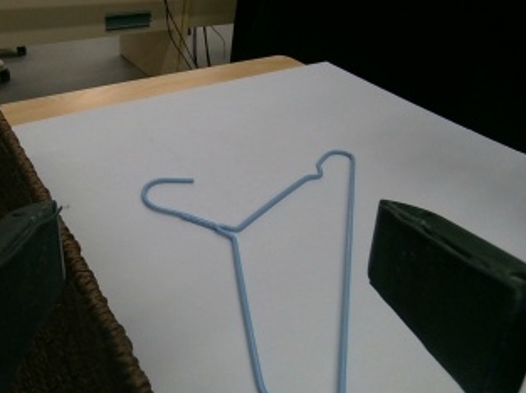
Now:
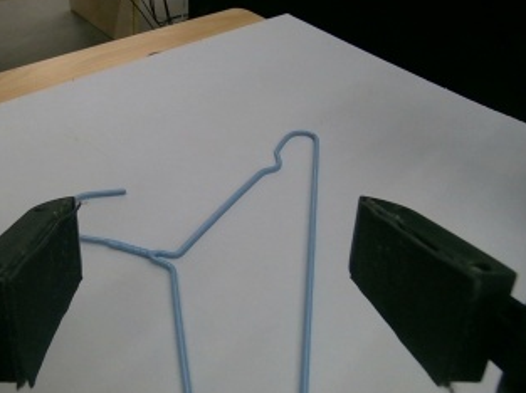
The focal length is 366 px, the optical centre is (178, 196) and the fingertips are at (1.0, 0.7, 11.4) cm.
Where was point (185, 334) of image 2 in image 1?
[246, 287]
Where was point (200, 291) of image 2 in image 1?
[257, 257]
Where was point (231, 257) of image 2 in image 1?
[282, 236]
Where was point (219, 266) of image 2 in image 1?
[272, 241]
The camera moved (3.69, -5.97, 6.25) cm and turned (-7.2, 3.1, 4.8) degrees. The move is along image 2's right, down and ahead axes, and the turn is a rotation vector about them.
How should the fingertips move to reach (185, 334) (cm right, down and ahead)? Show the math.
Same point in image 1: (246, 287)
Lens distortion: small
Without the rotation = (246, 287) rotated by (7.2, -3.1, -4.8) degrees = (230, 234)
Shift in y = 234 - 334 = -100 px
Pixels from centre = 234 - 196 = 38 px
Depth = (focal length × move down - pixels from centre × move ahead) / shift = (366 × (-5.97) - 38 × 6.25) / (-100) = (-2185.02 - 237.5) / (-100) = -2422.52 / (-100) = 24.2 cm
Right of the camera = (x - centre x) × depth / focal length = (185 - 178) × 24.2 / 366 = 0.5 cm
Down from the camera = (y - centre y) × depth / focal length = (334 - 196) × 24.2 / 366 = 9.1 cm
From the fingertips = (right, down, depth) - fingertips = (0.5, 9.1, 24.2) - (1.0, 0.7, 11.4) = (-0.5, 8.4, 12.8) cm
Between the fingers? no
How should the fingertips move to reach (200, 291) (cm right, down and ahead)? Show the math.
Same point in image 1: (257, 257)
Lens distortion: small
Without the rotation = (257, 257) rotated by (7.2, -3.1, -4.8) degrees = (238, 204)
Shift in y = 204 - 291 = -87 px
Pixels from centre = 204 - 196 = 8 px
Depth = (focal length × move down - pixels from centre × move ahead) / shift = (366 × (-5.97) - 8 × 6.25) / (-87) = (-2185.02 - 50) / (-87) = -2235.02 / (-87) = 25.7 cm
Right of the camera = (x - centre x) × depth / focal length = (200 - 178) × 25.7 / 366 = 1.5 cm
Down from the camera = (y - centre y) × depth / focal length = (291 - 196) × 25.7 / 366 = 6.7 cm
From the fingertips = (right, down, depth) - fingertips = (1.5, 6.7, 25.7) - (1.0, 0.7, 11.4) = (0.5, 6.0, 14.3) cm
Between the fingers? no
